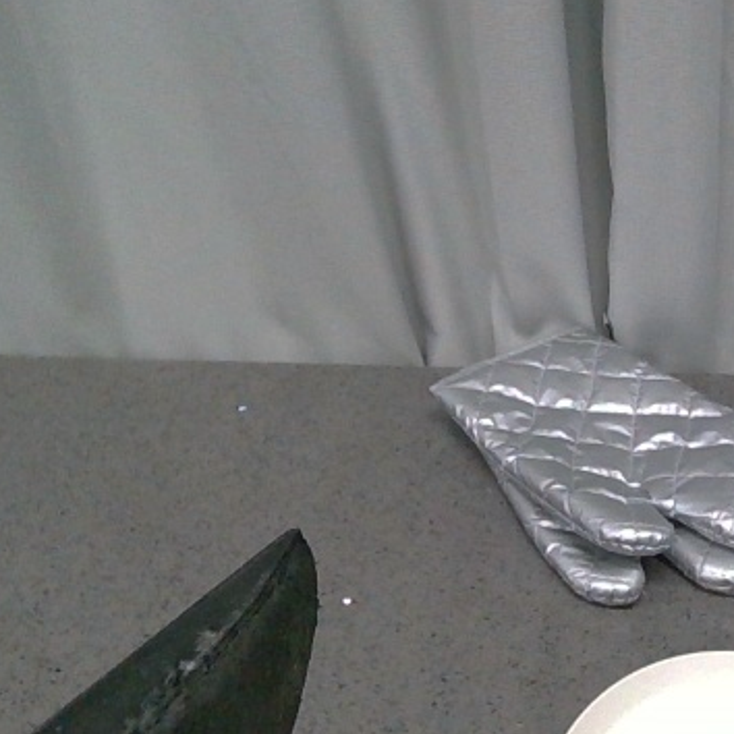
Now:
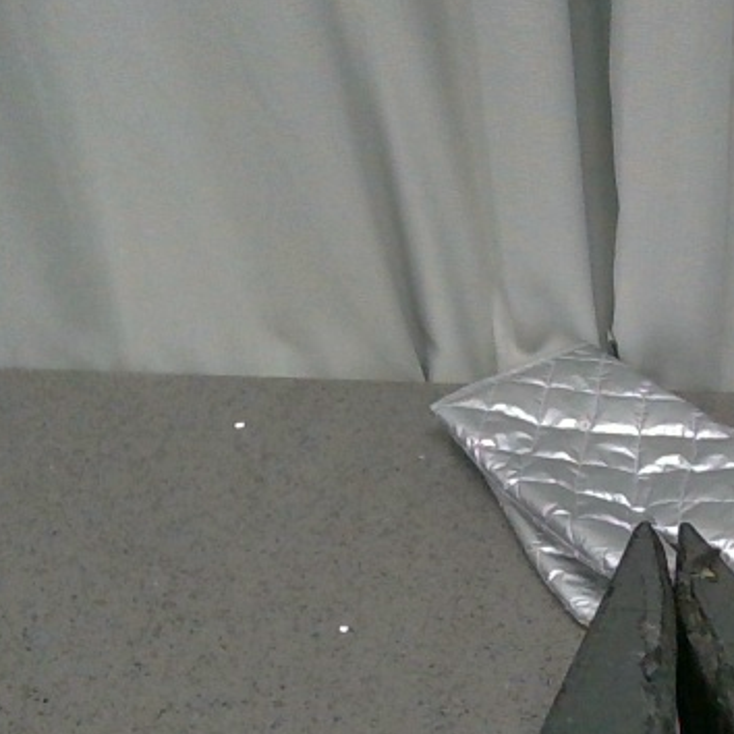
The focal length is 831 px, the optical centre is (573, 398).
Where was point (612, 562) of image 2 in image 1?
[608, 533]
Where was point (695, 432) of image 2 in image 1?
[689, 410]
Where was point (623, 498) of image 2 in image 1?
[619, 474]
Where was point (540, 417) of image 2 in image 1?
[537, 398]
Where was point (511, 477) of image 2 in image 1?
[509, 455]
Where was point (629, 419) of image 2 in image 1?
[625, 399]
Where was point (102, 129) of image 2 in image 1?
[105, 118]
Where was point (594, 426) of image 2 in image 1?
[590, 405]
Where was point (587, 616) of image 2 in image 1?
[584, 587]
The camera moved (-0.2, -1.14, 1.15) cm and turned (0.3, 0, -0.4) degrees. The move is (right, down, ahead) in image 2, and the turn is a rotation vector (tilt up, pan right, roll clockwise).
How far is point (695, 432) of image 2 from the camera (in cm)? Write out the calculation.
In image 1: (689, 410)
Lens distortion: small
Corrected for the turn = (689, 410) rotated by (-0.3, 0, 0.4) degrees = (689, 415)
Parallax in y = 415 - 432 = -17 px
Pixels from centre = 415 - 398 = 17 px
Depth = (focal length * move down - pixels from centre * move ahead) / parallax = (831 * (-1.14) - 17 * 1.15) / (-17) = (-947.34 - 19.55) / (-17) = -966.89 / (-17) = 56.9 cm
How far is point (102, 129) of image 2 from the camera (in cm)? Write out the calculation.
In image 1: (105, 118)
Lens distortion: small
Corrected for the turn = (105, 118) rotated by (-0.3, 0, 0.4) degrees = (108, 120)
Parallax in y = 120 - 129 = -9 px, too small to triangulate
Depth ~ 57.1 cm
